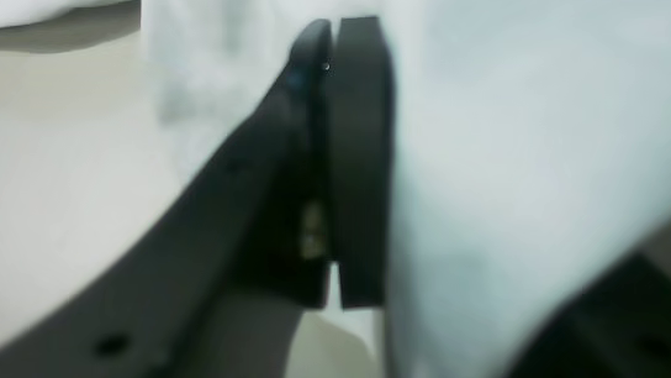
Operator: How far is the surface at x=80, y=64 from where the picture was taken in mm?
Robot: 231 mm
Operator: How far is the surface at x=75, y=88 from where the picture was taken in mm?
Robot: 233 mm
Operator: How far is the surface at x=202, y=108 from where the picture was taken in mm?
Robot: 174 mm
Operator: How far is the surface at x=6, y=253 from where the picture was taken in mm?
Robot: 253 mm
